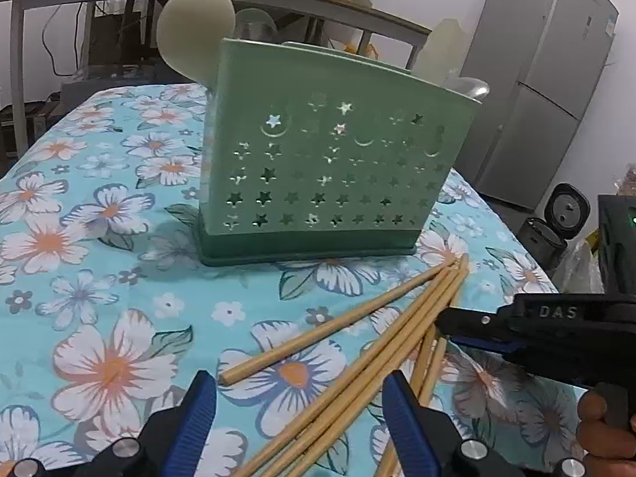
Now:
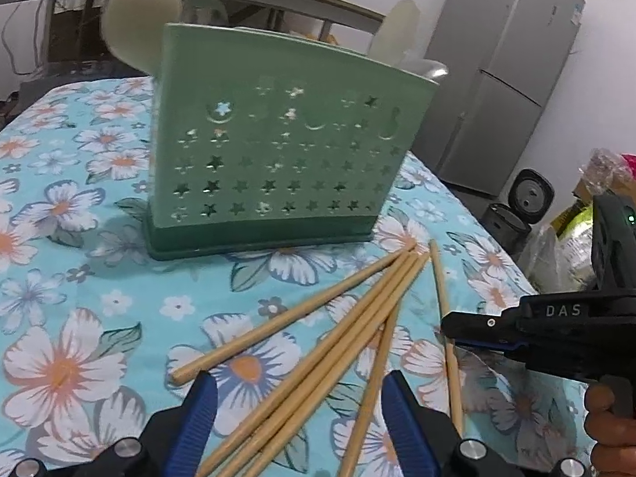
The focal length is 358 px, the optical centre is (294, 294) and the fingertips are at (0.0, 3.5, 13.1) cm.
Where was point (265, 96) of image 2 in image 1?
[317, 112]
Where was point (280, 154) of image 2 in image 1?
[330, 168]
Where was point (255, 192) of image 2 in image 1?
[305, 203]
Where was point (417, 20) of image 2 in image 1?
[461, 40]
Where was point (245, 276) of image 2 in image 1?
[294, 285]
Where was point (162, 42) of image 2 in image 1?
[219, 57]
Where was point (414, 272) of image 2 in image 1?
[454, 287]
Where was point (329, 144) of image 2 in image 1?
[377, 160]
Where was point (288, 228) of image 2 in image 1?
[335, 240]
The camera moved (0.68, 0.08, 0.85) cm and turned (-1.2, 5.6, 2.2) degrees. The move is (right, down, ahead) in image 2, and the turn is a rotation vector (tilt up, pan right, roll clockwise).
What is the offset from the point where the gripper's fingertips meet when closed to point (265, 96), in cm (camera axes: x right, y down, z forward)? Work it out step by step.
Same point in image 1: (317, 112)
Lens distortion: too large to triangulate
Depth by eye ≈ 16.8 cm
Right of the camera ≈ -1.6 cm
Down from the camera ≈ -10.4 cm
From the fingertips = (right, down, depth) - fingertips = (-1.6, -10.4, 16.8) - (0.0, 3.5, 13.1) = (-1.6, -13.9, 3.7) cm
Would closing now pinch that exact spot? no
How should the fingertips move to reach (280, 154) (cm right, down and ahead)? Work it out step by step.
Same point in image 1: (330, 168)
Lens distortion: too large to triangulate
Depth by eye ≈ 20.1 cm
Right of the camera ≈ -0.8 cm
Down from the camera ≈ -8.3 cm
From the fingertips = (right, down, depth) - fingertips = (-0.8, -8.3, 20.1) - (0.0, 3.5, 13.1) = (-0.8, -11.8, 7.0) cm
Would closing now pinch that exact spot? no
